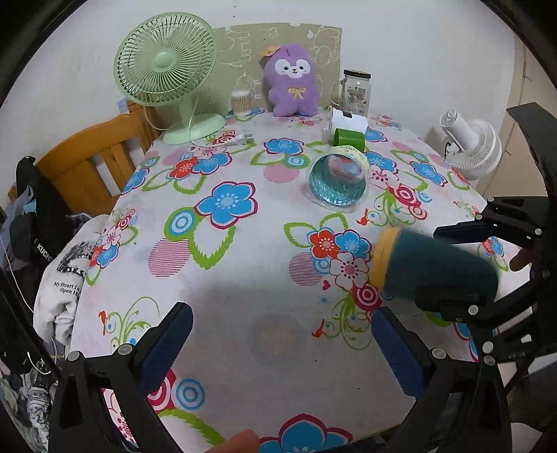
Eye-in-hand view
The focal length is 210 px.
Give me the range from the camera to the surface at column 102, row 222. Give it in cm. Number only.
46.1
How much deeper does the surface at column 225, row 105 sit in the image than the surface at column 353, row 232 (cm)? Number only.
28.4
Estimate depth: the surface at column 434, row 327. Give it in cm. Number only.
15.6
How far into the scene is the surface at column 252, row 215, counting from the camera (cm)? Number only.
25.6
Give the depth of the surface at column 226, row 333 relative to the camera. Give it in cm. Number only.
16.8
